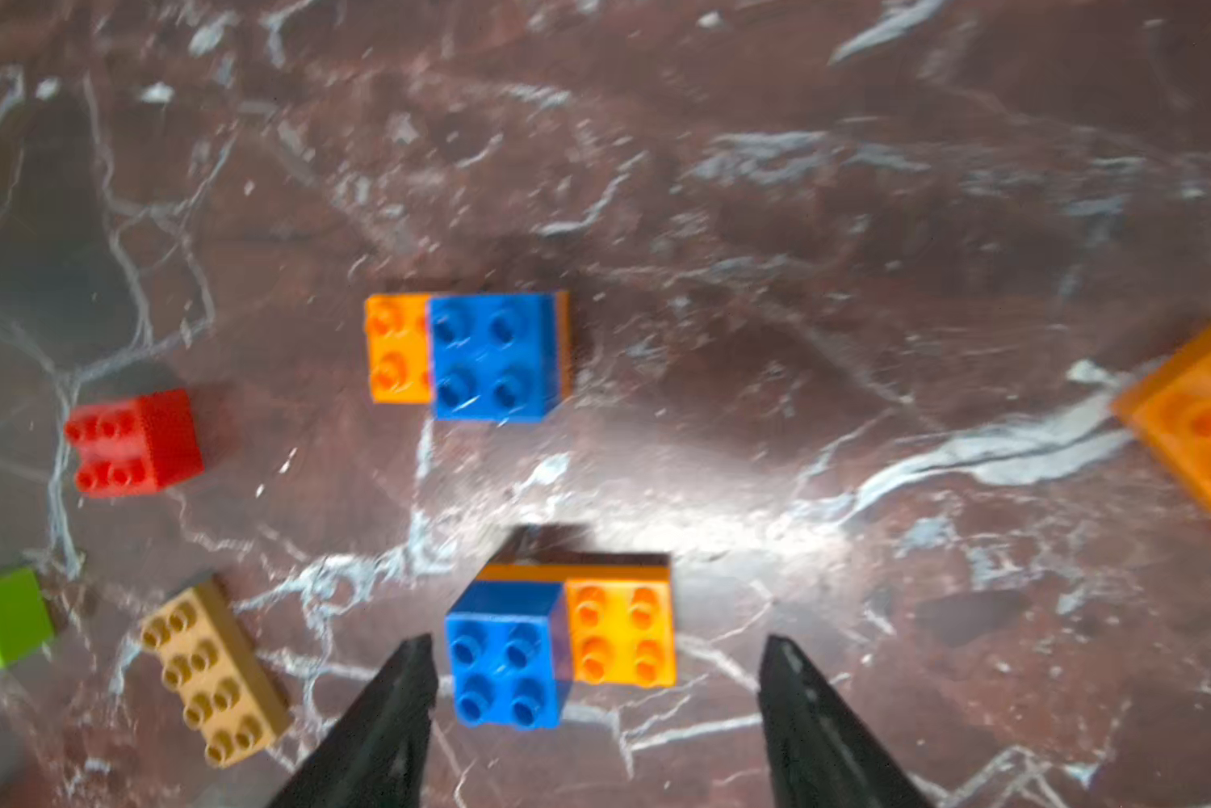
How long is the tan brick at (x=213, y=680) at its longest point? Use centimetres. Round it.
6 centimetres
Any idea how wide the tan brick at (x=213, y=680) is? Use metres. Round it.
0.03 metres
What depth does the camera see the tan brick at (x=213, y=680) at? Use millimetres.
210 millimetres
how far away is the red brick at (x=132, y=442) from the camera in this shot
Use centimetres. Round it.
19 centimetres
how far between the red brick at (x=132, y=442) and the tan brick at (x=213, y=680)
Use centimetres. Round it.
9 centimetres
